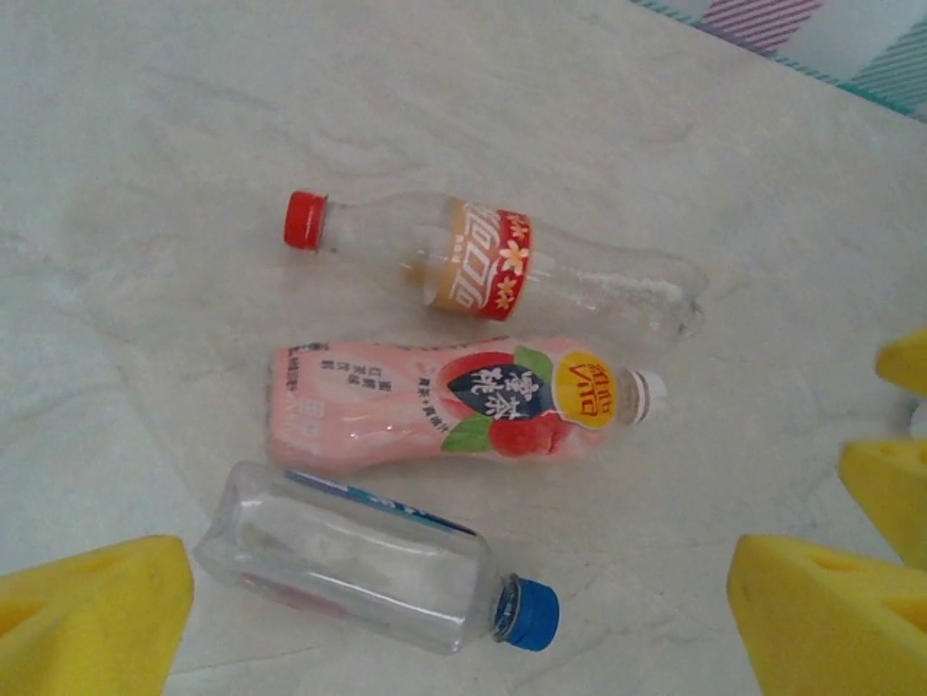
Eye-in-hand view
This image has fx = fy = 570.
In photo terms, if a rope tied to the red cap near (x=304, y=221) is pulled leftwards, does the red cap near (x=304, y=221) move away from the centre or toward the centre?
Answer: away from the centre
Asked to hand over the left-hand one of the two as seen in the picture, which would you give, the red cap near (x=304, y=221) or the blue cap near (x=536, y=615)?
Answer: the red cap
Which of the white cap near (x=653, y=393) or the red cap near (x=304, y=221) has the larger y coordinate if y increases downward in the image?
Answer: the white cap
